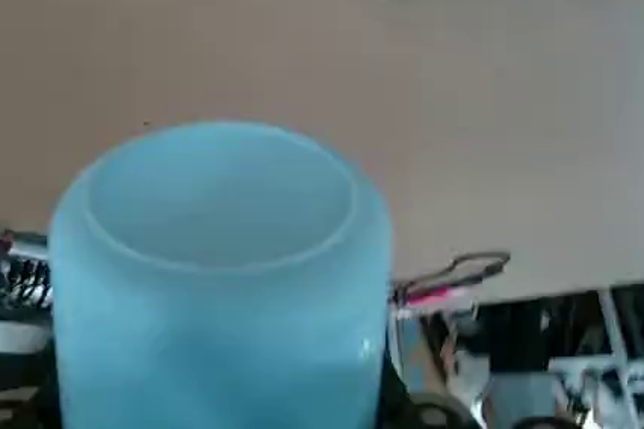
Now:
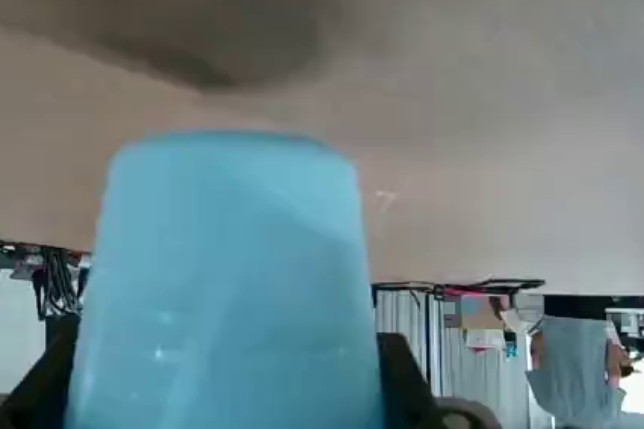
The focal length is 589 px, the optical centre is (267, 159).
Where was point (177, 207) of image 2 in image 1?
out of view
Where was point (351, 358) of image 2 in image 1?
moved
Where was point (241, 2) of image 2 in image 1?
out of view
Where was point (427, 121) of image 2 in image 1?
out of view
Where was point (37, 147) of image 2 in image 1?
out of view
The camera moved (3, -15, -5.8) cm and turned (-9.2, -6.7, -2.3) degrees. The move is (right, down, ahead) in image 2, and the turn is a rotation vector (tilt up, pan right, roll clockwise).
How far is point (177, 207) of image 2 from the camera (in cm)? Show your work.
In image 1: out of view, so can't triangulate
Depth by eye ≈ 11.0 cm
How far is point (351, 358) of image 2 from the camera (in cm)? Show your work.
In image 1: it moved, so can't triangulate
Depth by eye ≈ 10.8 cm
